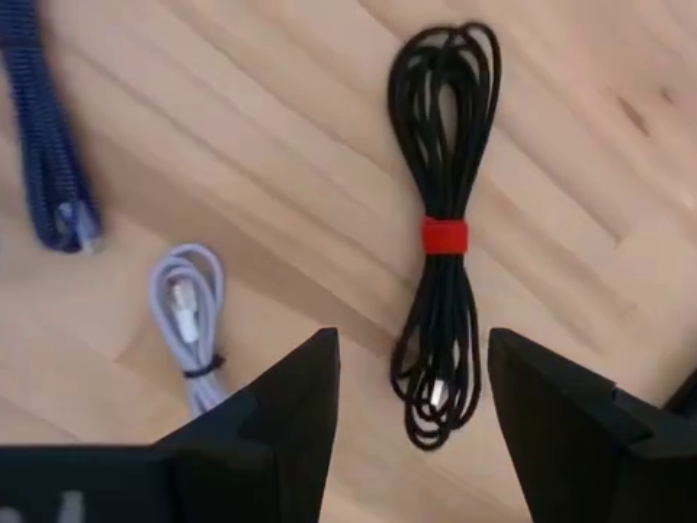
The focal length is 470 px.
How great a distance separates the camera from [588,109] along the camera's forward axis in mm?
229

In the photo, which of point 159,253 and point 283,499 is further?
point 159,253

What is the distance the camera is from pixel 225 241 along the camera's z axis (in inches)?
9.13

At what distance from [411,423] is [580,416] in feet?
0.616

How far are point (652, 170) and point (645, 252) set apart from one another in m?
0.043

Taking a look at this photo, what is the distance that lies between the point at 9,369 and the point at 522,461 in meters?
0.249

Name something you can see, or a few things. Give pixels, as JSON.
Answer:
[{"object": "red band", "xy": [443, 234]}]

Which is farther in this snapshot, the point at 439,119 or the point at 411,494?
the point at 411,494

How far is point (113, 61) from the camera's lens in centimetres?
21.3

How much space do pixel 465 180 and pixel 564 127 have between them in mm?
61

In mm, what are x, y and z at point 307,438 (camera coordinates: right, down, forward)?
(-6, 27, 73)

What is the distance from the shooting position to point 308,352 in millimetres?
89

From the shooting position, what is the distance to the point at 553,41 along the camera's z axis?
0.221 metres

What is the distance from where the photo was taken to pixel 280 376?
0.080 meters

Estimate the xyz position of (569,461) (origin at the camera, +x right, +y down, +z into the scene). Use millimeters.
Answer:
(34, 31, 71)

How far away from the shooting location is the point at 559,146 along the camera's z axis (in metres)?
0.232

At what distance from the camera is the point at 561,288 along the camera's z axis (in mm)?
249

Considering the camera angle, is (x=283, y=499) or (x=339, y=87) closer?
(x=283, y=499)
